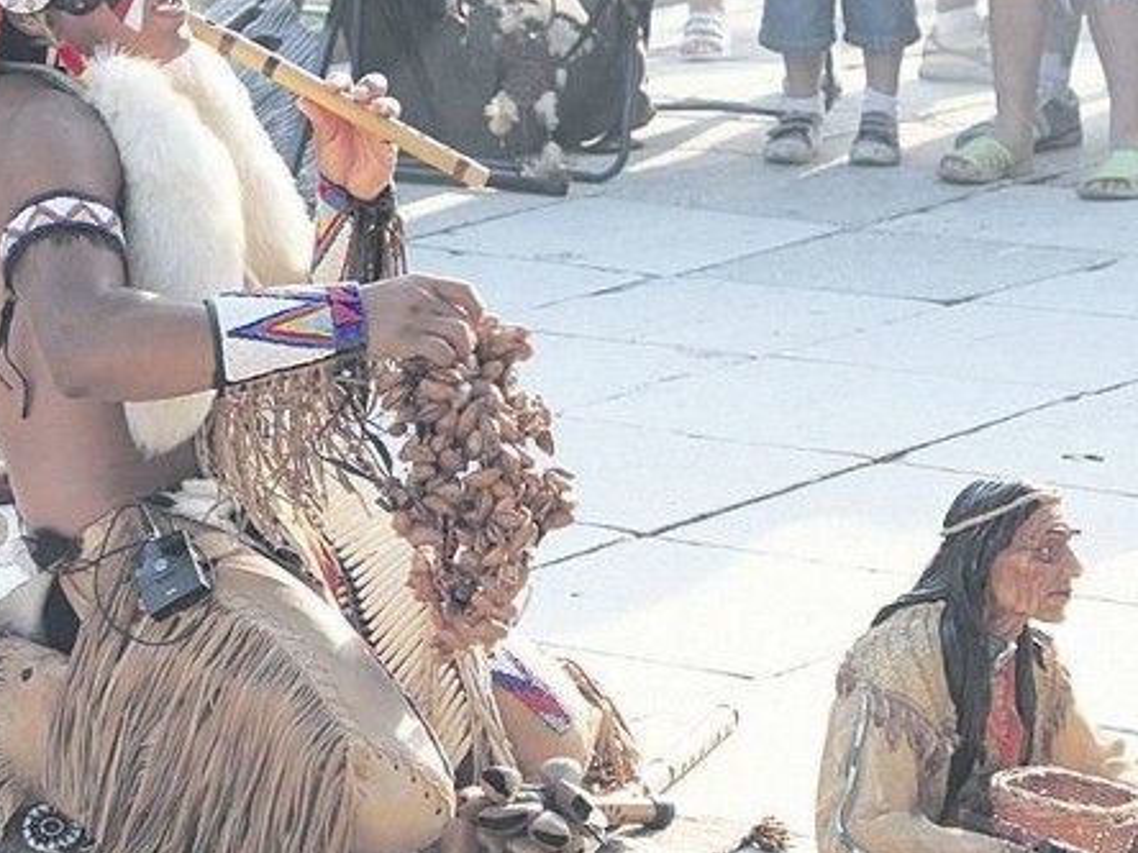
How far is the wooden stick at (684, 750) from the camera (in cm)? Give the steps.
Edges: (643, 790), (738, 710)
Real size ~ 17.4 cm
Size in pixels = sqrt((738 - 643)**2 + (790 - 710)**2) = 124 px
Focal length ~ 6630 px
Depth = focal length * real size / size in pixels = 6630 * 17.4 / 124 = 930.3 cm
